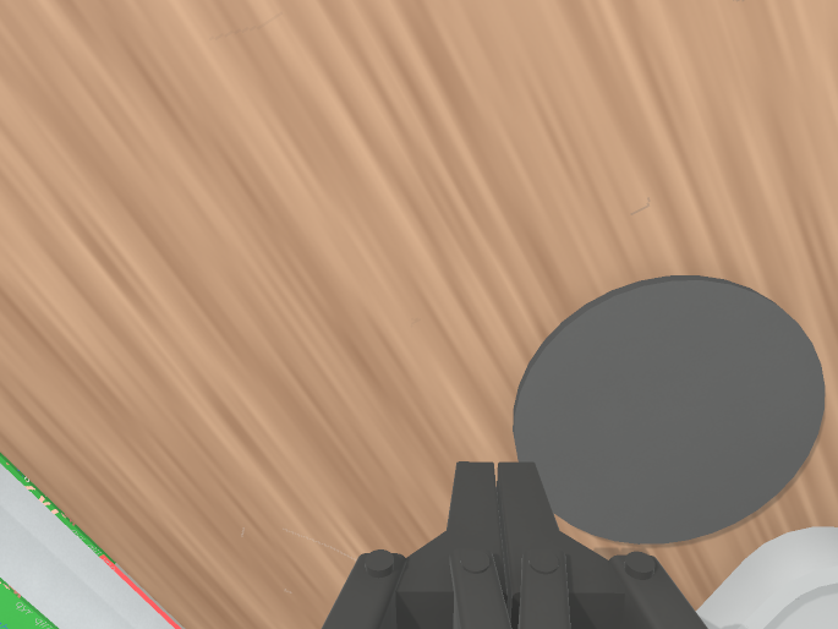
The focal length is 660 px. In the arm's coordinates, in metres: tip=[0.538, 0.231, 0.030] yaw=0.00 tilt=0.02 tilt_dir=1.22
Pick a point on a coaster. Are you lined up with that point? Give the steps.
Coaster: at (669, 409)
Going straight down, the gripper lands at: (480, 364)
Offset right in the image ≈ 0.054 m
Offset up in the image ≈ -0.012 m
Image right, in the arm's axes = (cos(yaw), sin(yaw)) = (cos(0.00), sin(0.00)) = (1.000, 0.000)
Image up, in the arm's axes = (-sin(yaw), cos(yaw)) = (0.000, 1.000)
Move = offset right × image right + offset up × image up = 0.054 × (1.000, 0.000) + (-0.012) × (0.000, 1.000) = (0.054, -0.012) m
Goal = tip + move = (0.538, 0.231) + (0.054, -0.012) = (0.592, 0.219) m
Length of the move = √(0.054² + (-0.012)²) = 0.055 m
Lined up (within 0.02 m)? 0.055 ≥ 0.02, so no
